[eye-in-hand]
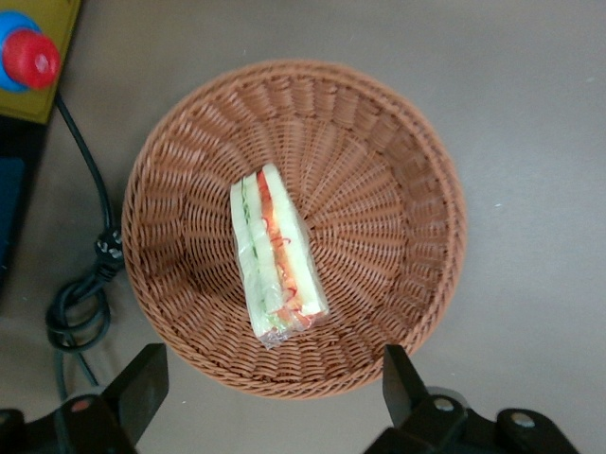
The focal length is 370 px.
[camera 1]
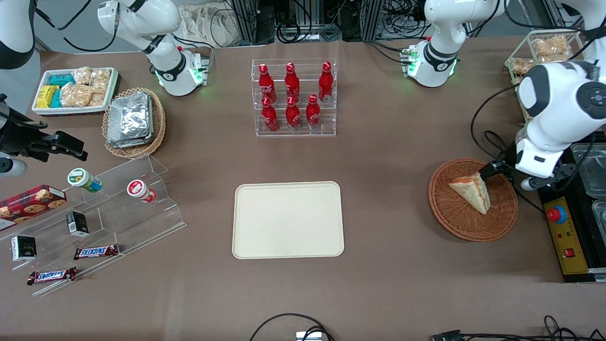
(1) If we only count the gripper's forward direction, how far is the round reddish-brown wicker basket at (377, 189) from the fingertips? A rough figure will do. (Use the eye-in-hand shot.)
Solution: ~196 millimetres
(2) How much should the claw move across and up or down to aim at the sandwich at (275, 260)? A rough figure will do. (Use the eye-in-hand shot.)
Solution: Left by 10 millimetres; up by 13 millimetres
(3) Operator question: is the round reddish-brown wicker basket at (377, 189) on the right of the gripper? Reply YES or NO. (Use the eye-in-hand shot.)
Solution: YES
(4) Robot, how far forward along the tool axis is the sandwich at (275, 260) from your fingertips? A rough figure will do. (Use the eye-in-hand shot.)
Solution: ~110 millimetres
